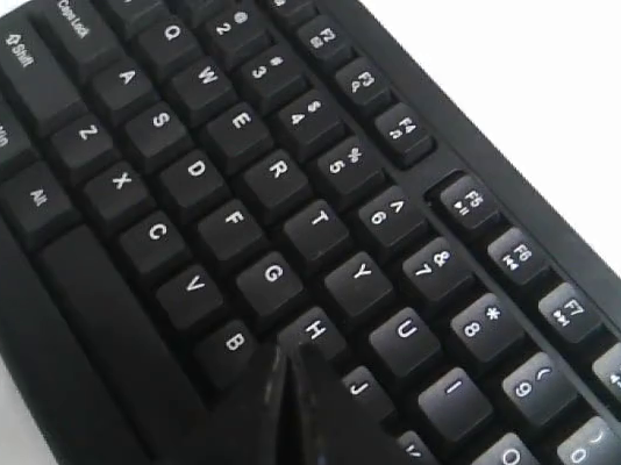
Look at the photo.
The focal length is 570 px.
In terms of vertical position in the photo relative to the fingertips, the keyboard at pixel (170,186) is further up.
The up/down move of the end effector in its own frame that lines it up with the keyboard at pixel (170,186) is 1.4 in up.
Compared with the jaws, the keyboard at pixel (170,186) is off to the left.
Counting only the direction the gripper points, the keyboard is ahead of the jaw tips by 2.2 in.
